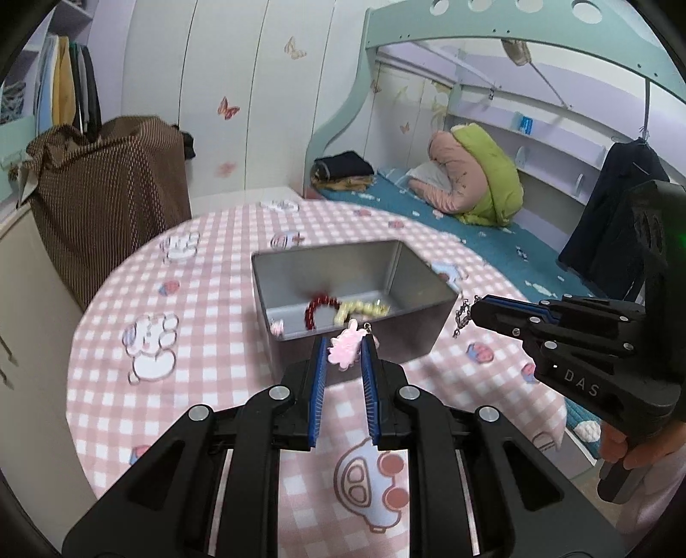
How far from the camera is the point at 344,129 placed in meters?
1.495

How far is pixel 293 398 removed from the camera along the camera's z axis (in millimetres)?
78

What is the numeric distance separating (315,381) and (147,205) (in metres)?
0.770

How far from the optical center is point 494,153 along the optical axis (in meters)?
1.247

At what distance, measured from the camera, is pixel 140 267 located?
0.271 meters

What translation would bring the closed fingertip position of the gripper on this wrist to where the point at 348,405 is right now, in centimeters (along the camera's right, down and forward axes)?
(0.4, 6.1, 4.8)

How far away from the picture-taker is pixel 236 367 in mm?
191

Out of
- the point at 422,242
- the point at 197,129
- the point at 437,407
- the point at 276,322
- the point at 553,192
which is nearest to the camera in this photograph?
the point at 437,407

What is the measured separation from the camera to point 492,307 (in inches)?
5.85

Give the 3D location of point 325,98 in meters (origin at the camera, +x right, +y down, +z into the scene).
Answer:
(-0.110, -1.060, 1.321)

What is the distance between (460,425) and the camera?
6.8 cm

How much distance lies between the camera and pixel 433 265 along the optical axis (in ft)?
1.173

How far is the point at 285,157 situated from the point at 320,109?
37.0 centimetres

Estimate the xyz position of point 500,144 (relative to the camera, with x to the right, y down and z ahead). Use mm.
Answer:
(1092, -912, 1423)

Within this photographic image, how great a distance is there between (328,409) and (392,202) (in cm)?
133.7

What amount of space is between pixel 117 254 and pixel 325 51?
148.0cm

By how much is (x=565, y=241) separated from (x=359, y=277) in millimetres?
1695

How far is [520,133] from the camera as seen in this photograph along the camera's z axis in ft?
3.966

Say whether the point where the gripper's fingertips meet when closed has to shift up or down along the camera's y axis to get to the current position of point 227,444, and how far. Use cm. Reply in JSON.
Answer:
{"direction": "down", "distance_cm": 1.6}

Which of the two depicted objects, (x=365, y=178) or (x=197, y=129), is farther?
(x=365, y=178)

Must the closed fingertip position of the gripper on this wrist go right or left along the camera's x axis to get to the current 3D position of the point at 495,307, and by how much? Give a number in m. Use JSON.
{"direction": "right", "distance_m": 0.097}

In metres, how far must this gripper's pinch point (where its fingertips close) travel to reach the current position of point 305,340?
0.028

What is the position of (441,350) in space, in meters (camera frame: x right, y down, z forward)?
(0.093, 0.071, 0.232)

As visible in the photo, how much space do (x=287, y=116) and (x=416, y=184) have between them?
0.883m

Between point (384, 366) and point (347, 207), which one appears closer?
point (384, 366)

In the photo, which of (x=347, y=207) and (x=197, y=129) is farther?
(x=197, y=129)

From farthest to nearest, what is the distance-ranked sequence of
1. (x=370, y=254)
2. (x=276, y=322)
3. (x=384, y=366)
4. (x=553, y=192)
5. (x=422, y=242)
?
1. (x=553, y=192)
2. (x=422, y=242)
3. (x=370, y=254)
4. (x=276, y=322)
5. (x=384, y=366)
